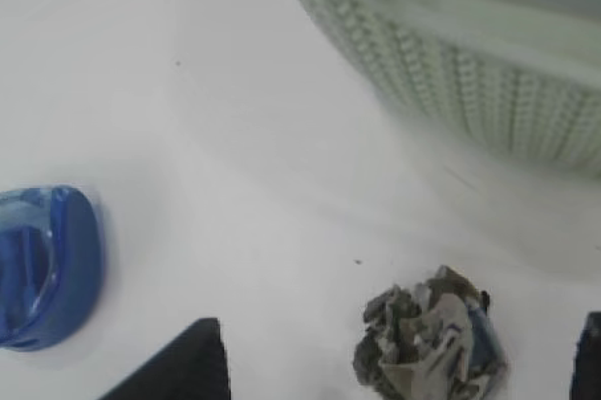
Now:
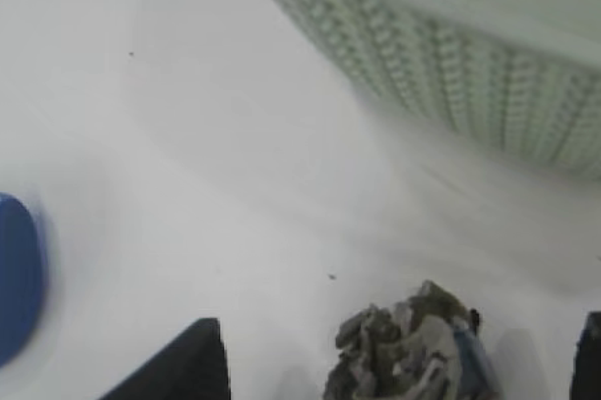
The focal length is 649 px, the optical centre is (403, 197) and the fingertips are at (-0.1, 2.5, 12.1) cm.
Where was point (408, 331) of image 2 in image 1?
[427, 308]
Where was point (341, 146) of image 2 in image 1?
[366, 147]
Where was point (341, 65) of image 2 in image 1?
[372, 78]
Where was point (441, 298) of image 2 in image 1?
[455, 280]
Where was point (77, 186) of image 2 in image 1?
[132, 180]
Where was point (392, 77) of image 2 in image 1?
[416, 89]
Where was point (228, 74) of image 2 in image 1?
[266, 84]
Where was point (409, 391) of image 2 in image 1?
[428, 356]
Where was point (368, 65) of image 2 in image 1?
[395, 79]
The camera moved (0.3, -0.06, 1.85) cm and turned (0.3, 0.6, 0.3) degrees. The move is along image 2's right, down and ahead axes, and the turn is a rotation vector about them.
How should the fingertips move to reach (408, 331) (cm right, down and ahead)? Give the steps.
In image 1: (427, 308)
Lens distortion: small
With the camera's turn undone = (427, 308) rotated by (-0.3, -0.6, -0.3) degrees = (421, 311)
Shift in y = 311 - 331 = -20 px
Pixels from centre = 311 - 197 = 114 px
Depth = (focal length × move down - pixels from centre × move ahead) / shift = (649 × (-0.06) - 114 × 1.85) / (-20) = (-38.94 - 210.9) / (-20) = -249.84 / (-20) = 12.5 cm
Right of the camera = (x - centre x) × depth / focal length = (408 - 403) × 12.5 / 649 = 0.1 cm
Down from the camera = (y - centre y) × depth / focal length = (331 - 197) × 12.5 / 649 = 2.6 cm
Offset = (right, down, depth) - fingertips = (0.1, 2.6, 12.5) - (-0.1, 2.5, 12.1) = (0.2, 0.1, 0.4) cm
Between the fingers? yes
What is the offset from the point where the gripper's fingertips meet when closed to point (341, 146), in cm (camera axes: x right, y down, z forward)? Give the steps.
In image 1: (366, 147)
Lens distortion: small
With the camera's turn undone = (366, 147) rotated by (-0.3, -0.6, -0.3) degrees = (359, 151)
Shift in x = 359 - 341 = 18 px
Pixels from centre = 359 - 403 = -44 px
Depth = (focal length × move right - pixels from centre × move ahead) / shift = (649 × 0.3 - (-44) × 1.85) / 18 = (194.7 - (-81.4)) / 18 = 276.1 / 18 = 15.3 cm
Right of the camera = (x - centre x) × depth / focal length = (341 - 403) × 15.3 / 649 = -1.5 cm
Down from the camera = (y - centre y) × depth / focal length = (146 - 197) × 15.3 / 649 = -1.2 cm
Offset = (right, down, depth) - fingertips = (-1.5, -1.2, 15.3) - (-0.1, 2.5, 12.1) = (-1.4, -3.7, 3.2) cm
Between the fingers? no
